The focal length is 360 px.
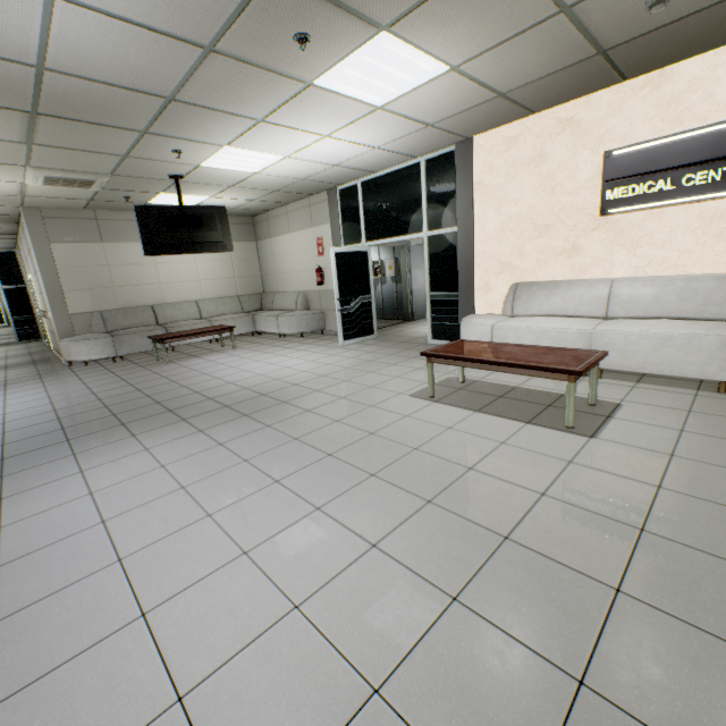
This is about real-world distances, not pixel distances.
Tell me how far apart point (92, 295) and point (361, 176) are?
21.4ft

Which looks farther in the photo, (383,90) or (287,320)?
(287,320)

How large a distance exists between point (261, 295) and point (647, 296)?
930 centimetres

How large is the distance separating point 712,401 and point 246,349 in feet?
24.7

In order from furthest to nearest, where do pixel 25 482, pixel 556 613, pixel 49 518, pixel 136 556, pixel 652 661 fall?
pixel 25 482 > pixel 49 518 > pixel 136 556 > pixel 556 613 > pixel 652 661

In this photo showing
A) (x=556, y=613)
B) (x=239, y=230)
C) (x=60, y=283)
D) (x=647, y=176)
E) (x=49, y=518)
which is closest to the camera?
(x=556, y=613)

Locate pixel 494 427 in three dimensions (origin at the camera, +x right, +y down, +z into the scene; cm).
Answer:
(117, 57, 325)

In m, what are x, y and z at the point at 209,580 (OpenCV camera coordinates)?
(-0.77, 1.09, 1.83)

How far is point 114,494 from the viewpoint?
270cm

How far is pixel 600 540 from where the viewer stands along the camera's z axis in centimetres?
187

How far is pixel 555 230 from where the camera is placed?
5.01 meters

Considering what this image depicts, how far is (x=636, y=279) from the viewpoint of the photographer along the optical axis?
4363 mm

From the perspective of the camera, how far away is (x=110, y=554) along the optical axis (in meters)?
2.07

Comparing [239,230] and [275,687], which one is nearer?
[275,687]

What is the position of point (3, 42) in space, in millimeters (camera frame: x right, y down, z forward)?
(-2635, -2352, 2664)

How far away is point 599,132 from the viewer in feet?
14.5

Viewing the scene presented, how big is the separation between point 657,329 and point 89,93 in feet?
19.9

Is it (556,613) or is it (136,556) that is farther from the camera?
(136,556)

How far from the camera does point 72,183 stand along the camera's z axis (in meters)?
5.86

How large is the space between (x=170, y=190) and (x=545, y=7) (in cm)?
662

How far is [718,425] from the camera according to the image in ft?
9.60

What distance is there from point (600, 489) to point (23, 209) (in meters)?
10.4

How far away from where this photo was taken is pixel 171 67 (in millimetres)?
3137
